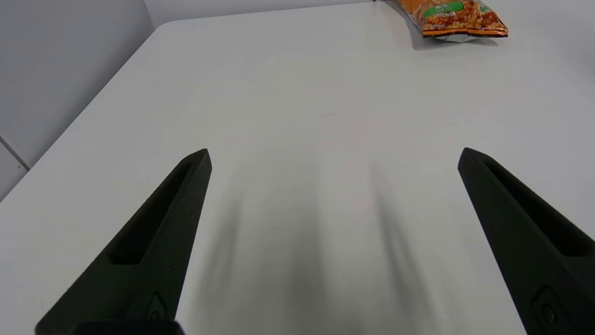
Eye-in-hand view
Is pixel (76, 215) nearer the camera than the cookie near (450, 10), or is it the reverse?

pixel (76, 215)

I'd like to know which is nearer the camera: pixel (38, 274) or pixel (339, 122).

pixel (38, 274)

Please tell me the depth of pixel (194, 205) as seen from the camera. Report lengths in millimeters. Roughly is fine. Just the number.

105

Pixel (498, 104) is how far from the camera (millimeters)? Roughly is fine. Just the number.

303

